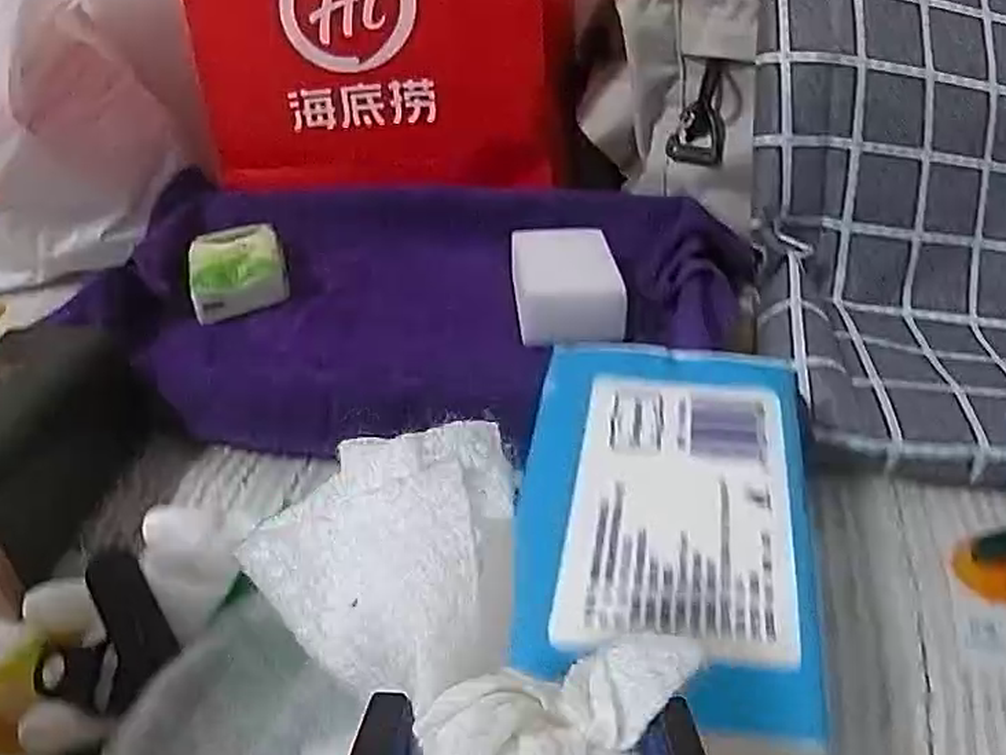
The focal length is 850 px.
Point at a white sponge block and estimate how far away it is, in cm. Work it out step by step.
Position in the image: (568, 286)
Endpoints: (515, 288), (625, 283)
Span in pixels = sqrt((625 - 515)**2 + (288 - 283)**2) = 110 px
Real span ~ 5.2 cm
Depth = focal length * real span / span in pixels = 850 * 5.2 / 110 = 40.2 cm
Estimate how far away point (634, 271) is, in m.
0.44
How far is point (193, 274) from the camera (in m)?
0.45
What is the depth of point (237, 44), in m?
0.45
